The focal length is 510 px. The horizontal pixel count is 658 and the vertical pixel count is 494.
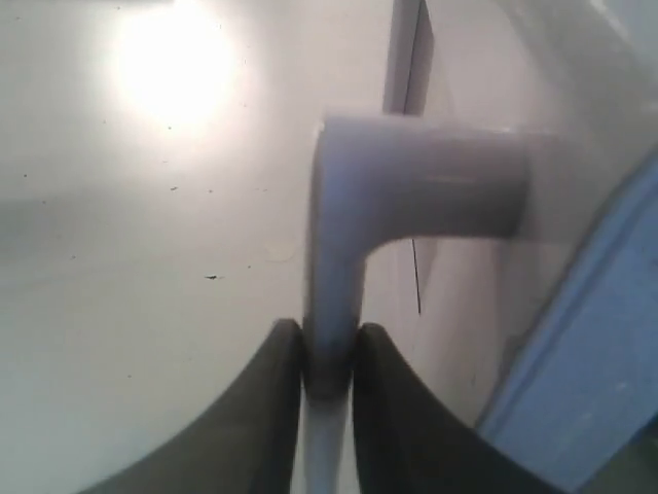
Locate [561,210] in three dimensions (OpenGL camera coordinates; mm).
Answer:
(41, 3, -89)

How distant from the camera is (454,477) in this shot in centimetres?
6.3

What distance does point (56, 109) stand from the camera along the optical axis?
53.2 cm

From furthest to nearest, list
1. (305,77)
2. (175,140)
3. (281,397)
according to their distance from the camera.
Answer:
(305,77)
(175,140)
(281,397)

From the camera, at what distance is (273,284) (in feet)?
1.195

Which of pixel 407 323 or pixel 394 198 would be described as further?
pixel 407 323

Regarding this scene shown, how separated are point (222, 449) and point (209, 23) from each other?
2.442 ft

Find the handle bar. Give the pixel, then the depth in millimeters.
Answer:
(334, 298), 105 millimeters

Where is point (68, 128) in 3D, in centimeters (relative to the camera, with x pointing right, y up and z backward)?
(-25.7, 9.6, -50.6)

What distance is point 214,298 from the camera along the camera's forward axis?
13.89 inches

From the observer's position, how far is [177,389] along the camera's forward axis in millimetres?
302

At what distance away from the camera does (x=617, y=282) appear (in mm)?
86

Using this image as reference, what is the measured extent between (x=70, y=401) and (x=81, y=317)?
61 mm

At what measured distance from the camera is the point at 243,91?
577mm

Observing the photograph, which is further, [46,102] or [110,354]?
[46,102]

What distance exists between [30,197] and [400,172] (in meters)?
0.425

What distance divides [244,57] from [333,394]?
591mm

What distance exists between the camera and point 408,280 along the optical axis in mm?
370
